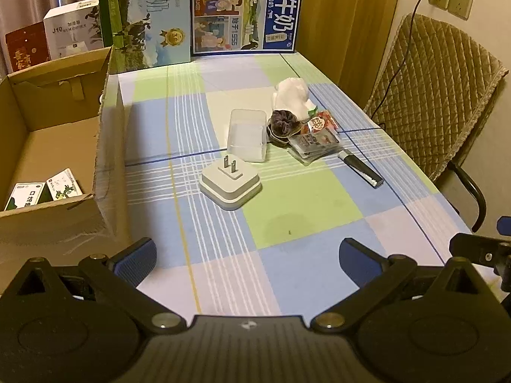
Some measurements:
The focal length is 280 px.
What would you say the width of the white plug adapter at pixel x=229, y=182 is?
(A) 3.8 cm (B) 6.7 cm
B

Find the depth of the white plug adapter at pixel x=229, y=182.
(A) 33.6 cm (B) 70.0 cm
A

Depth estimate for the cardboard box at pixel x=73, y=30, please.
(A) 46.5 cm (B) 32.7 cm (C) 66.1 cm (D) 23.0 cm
A

